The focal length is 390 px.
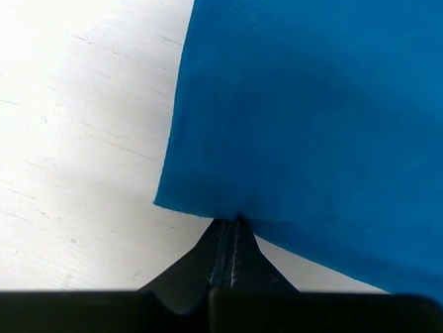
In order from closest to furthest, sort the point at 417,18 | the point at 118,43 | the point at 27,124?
the point at 417,18
the point at 118,43
the point at 27,124

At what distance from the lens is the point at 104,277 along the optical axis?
0.186 m

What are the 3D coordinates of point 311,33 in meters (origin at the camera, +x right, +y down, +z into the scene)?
(0.029, -0.042, 0.124)

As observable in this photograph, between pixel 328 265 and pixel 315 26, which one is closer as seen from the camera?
pixel 315 26

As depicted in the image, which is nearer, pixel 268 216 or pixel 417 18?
pixel 417 18

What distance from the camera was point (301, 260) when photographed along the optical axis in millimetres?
159

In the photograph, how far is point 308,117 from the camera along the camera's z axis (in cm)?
13.5

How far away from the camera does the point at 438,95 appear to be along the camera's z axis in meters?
0.123

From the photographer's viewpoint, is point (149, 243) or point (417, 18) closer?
point (417, 18)

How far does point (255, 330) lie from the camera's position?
0.032 metres

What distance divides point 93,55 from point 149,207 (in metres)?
0.062

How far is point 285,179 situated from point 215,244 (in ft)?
0.150

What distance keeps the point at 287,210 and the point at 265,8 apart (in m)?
0.073

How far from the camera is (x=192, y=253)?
4.17 inches

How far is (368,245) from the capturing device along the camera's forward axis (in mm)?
148

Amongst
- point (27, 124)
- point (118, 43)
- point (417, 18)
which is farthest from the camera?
point (27, 124)

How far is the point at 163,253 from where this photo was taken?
0.564 feet

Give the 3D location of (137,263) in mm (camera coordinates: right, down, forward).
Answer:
(-38, 44, 178)

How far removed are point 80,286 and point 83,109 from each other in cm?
9.1

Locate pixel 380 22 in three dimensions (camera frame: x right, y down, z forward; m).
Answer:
(0.049, -0.044, 0.119)

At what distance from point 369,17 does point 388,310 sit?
109mm

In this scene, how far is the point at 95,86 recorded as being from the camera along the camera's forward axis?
0.485 feet

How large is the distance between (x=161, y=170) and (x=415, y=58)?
0.323ft
